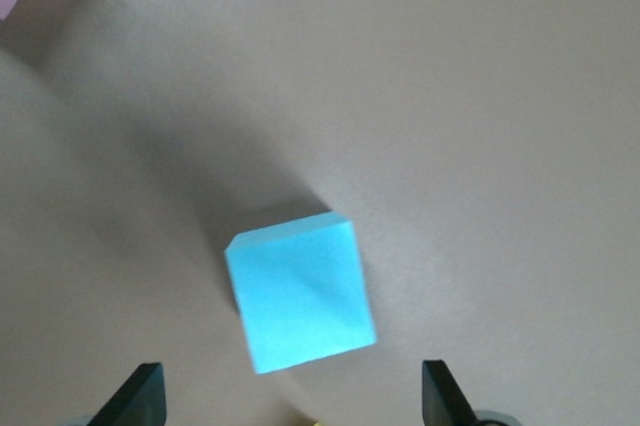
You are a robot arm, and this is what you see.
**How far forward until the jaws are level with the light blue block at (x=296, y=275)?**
1.6 inches

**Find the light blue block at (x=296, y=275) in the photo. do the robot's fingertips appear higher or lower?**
lower

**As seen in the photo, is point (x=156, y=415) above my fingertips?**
no

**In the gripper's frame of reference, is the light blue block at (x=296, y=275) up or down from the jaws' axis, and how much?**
up 1.0 inches

